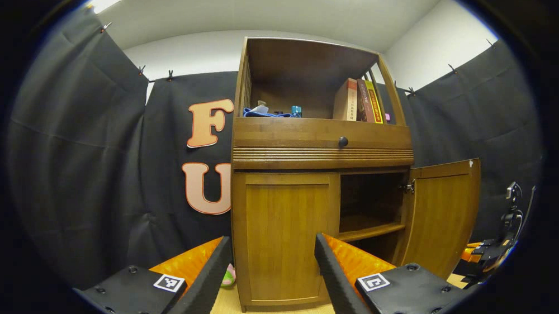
closer one? the surface at [200, 32] / the surface at [301, 56]
Format: JSON -> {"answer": "surface at [301, 56]"}
Has the surface at [261, 27] got more than 1000 millimetres of space between it and the camera? Format: JSON -> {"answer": true}
Is the surface at [304, 248] less than 800 millimetres out from the lens? Format: JSON -> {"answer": true}
